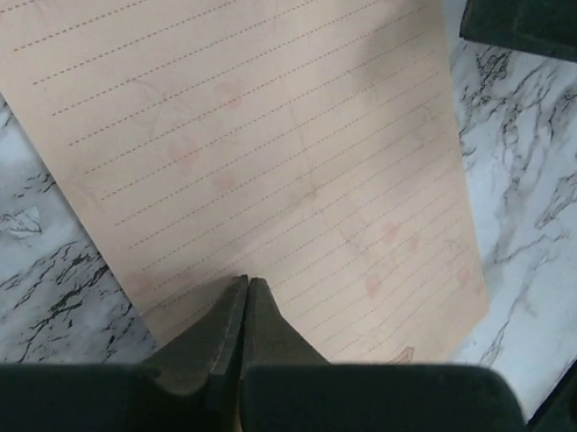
(1) What is the distance between the camera and the spot at (142,228)?
Solution: Roughly 5 inches.
(2) How far are the spot at (159,238) and the spot at (57,86) from each other?
Solution: Approximately 2 inches.
(3) distance from the spot at (142,228) to the spot at (303,78)?
Solution: About 3 inches.
(4) Is the spot at (169,6) less than 9 inches out from the lens? Return a boolean.
Solution: true
(5) How far does the camera sit from the spot at (57,86)?
Solution: Depth: 4 inches.
(6) Camera distance of the spot at (258,200)?
Solution: 6 inches, roughly.
(7) From where this photo was taken, how far away is the spot at (303,78)?
Solution: Depth: 6 inches.
